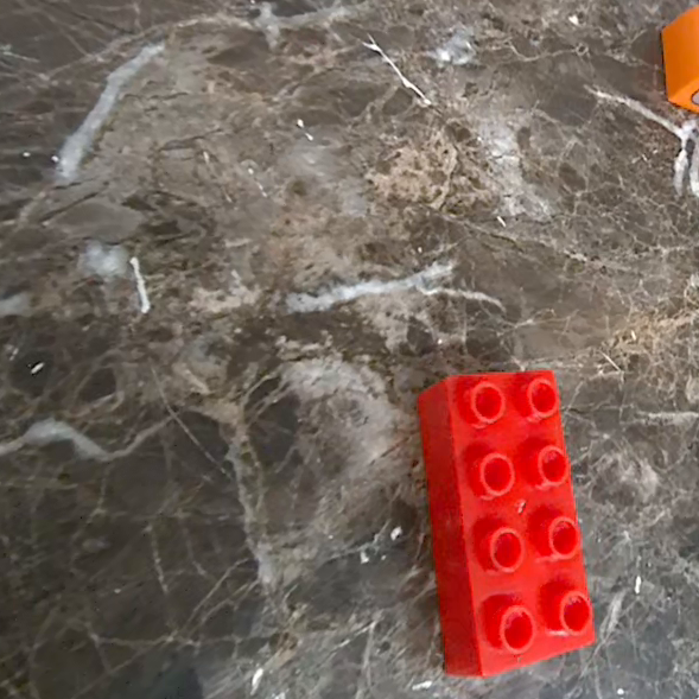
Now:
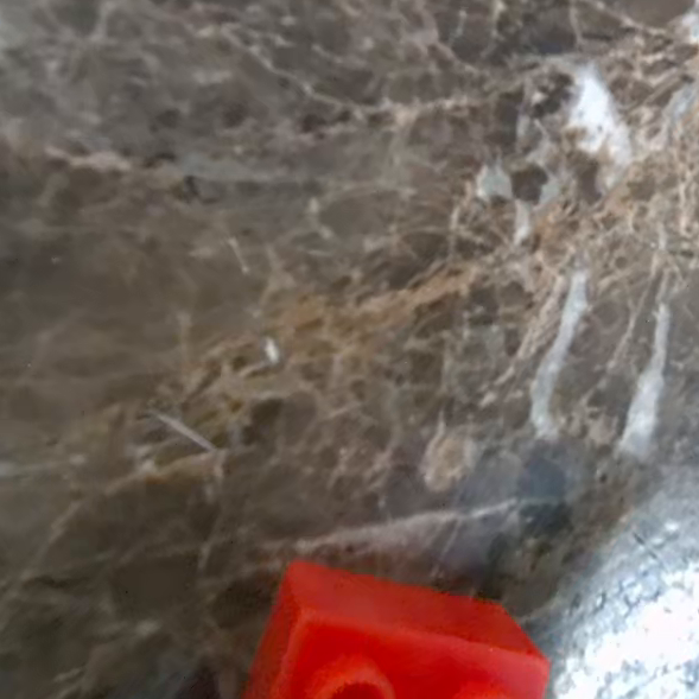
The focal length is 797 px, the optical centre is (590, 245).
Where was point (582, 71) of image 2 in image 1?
out of view
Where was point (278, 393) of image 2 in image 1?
[637, 352]
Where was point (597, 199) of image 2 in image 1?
out of view
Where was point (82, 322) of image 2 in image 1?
[578, 314]
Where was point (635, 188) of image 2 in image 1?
out of view
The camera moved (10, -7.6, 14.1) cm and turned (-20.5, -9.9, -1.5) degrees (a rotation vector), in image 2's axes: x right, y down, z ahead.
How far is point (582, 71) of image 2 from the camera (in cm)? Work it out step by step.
Match in image 1: out of view, so can't triangulate
Estimated depth ≈ 12.5 cm
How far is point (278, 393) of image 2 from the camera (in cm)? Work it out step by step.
Match in image 1: (637, 352)
Lens distortion: small, but non-square pixels can throw off triangulation
Estimated depth ≈ 10.5 cm
